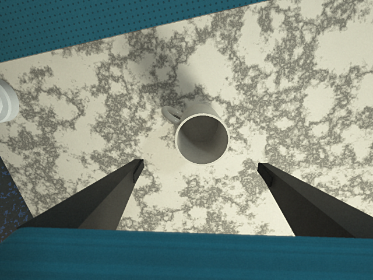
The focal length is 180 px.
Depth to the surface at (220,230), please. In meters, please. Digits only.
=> 0.452
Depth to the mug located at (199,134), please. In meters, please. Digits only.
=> 0.373
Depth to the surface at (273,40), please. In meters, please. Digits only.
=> 0.320
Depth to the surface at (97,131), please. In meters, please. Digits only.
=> 0.383
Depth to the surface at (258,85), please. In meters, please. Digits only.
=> 0.343
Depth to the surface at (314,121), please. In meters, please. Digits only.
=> 0.361
